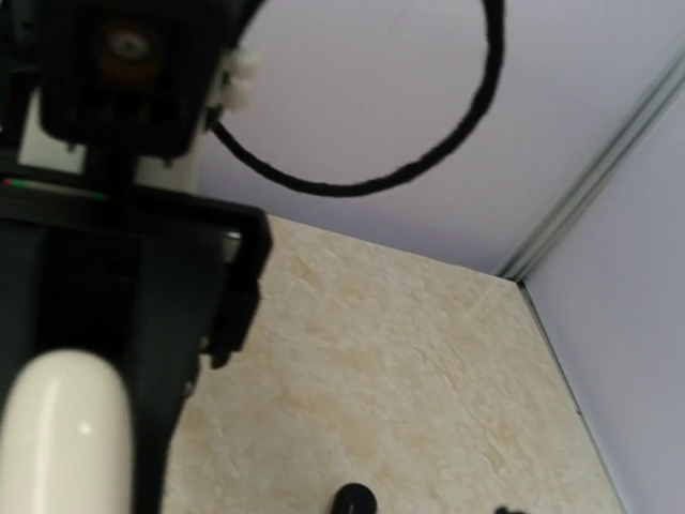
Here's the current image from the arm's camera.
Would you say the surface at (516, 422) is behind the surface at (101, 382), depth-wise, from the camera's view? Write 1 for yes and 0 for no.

1

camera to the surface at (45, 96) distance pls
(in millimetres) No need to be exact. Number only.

99

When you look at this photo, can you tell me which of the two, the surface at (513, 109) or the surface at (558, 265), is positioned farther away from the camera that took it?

surface at (558, 265)

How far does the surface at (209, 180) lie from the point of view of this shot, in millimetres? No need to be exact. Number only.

734

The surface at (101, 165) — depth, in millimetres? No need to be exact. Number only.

140

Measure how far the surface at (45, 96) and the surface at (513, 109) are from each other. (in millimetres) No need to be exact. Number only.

722

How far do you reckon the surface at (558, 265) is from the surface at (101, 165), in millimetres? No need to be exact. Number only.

849

